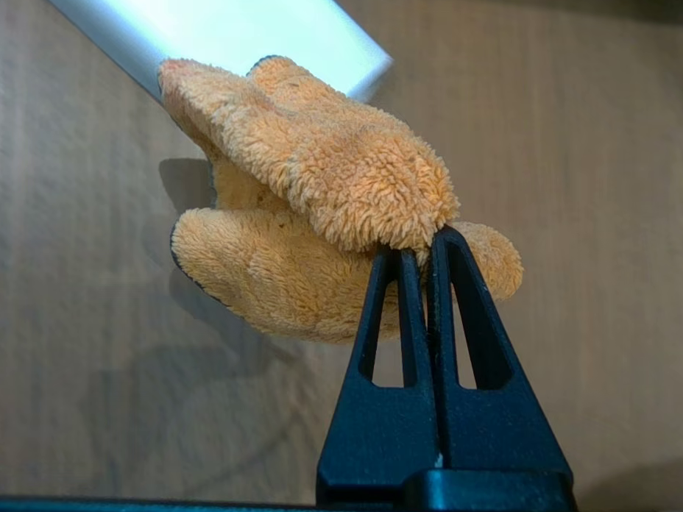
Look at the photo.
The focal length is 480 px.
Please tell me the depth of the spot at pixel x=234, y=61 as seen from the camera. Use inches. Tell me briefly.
Roughly 9 inches.
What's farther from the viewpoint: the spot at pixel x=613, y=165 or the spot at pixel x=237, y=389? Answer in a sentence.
That would be the spot at pixel x=613, y=165.
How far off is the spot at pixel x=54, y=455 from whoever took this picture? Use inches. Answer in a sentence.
I'd estimate 10 inches.
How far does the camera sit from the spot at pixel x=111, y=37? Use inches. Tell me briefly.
Approximately 9 inches.
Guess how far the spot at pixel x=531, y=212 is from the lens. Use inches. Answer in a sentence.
It's 13 inches away.
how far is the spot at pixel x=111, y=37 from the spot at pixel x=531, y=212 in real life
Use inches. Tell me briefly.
11 inches
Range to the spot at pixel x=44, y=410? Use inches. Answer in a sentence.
The depth is 10 inches.
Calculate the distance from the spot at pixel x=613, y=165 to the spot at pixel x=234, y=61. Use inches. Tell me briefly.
Around 11 inches, point to point.
